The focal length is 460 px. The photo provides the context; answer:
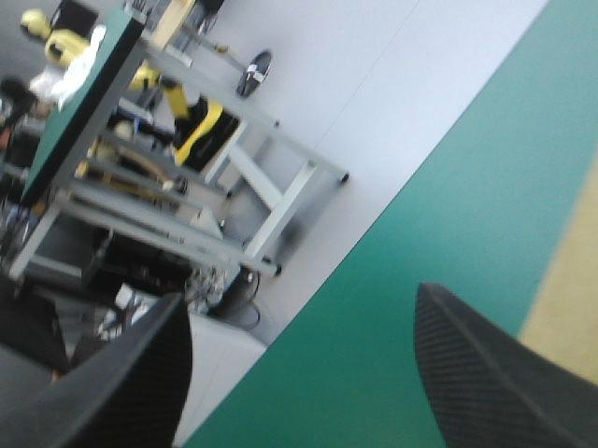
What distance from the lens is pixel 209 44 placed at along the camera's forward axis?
3539 mm

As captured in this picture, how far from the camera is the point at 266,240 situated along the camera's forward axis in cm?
216.4

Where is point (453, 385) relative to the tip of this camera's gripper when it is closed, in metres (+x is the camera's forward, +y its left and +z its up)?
(-0.025, -0.031, -0.006)

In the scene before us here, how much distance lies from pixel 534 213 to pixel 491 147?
0.105 metres

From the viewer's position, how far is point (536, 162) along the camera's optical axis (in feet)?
1.555

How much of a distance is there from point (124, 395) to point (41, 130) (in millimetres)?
2452

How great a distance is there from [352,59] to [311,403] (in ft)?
7.333

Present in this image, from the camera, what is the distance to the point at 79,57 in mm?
2110

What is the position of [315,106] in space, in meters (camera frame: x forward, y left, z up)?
(2.625, -0.113, 0.537)

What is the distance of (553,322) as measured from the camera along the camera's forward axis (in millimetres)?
393

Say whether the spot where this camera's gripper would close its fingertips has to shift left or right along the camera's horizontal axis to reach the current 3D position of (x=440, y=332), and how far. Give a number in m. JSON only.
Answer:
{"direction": "right", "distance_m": 0.029}

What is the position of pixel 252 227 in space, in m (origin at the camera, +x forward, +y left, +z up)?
(2.598, 0.241, -0.148)

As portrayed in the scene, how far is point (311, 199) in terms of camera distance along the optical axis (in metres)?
2.239

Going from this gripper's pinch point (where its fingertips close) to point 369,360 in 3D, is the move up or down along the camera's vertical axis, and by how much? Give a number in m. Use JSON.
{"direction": "down", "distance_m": 0.149}

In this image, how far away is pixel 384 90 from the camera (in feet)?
7.139

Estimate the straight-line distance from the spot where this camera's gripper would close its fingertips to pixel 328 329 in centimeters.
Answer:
49.5

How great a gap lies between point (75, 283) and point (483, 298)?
2373 millimetres

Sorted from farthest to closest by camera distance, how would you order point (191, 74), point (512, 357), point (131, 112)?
point (131, 112), point (191, 74), point (512, 357)

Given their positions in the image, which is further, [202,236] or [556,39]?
[202,236]

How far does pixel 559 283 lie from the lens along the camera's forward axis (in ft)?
1.325

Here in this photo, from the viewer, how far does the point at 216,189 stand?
120.15 inches

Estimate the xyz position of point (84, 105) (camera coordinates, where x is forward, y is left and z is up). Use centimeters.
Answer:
(151.7, 68.6, 31.4)

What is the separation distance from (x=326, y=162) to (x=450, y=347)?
196.3 centimetres

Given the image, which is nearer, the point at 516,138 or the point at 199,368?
the point at 516,138

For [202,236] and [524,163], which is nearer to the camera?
[524,163]

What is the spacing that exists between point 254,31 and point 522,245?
394.8 centimetres

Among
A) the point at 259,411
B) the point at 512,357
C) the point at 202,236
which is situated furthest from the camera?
the point at 202,236
